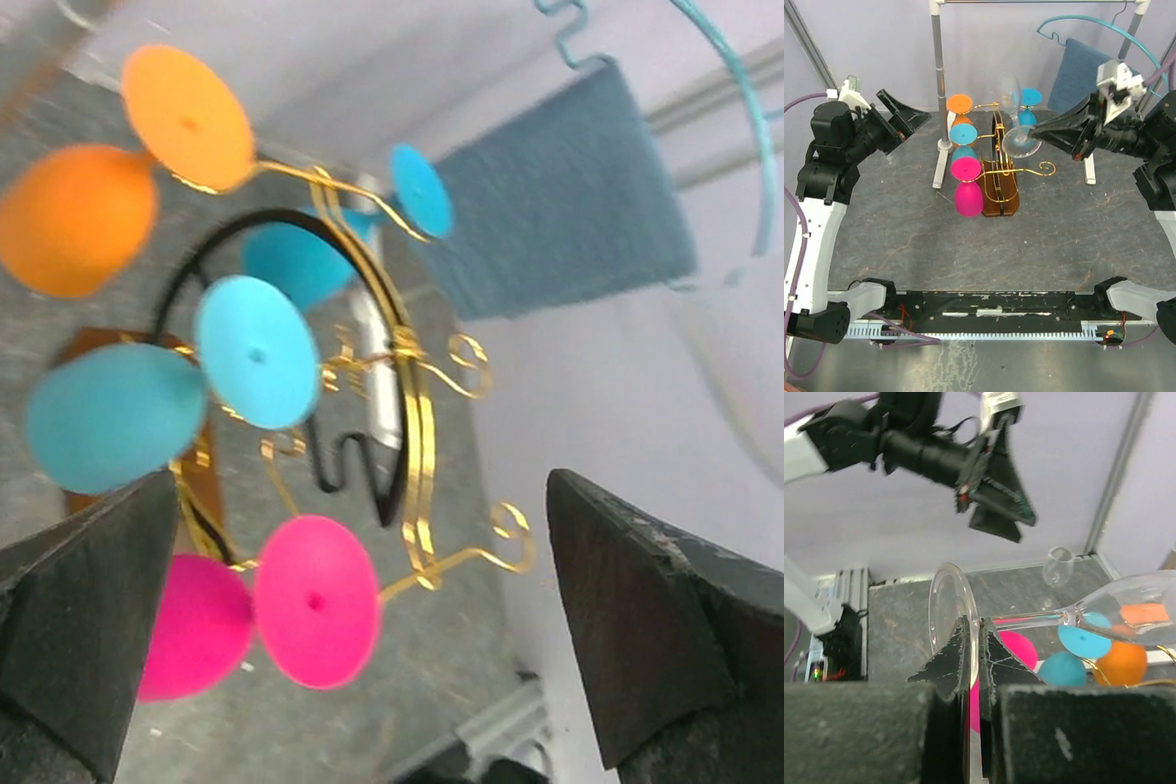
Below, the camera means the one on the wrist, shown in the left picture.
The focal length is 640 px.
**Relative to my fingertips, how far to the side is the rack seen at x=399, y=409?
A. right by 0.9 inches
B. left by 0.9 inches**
A

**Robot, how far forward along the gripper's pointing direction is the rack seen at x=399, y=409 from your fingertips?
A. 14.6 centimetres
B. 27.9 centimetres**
A

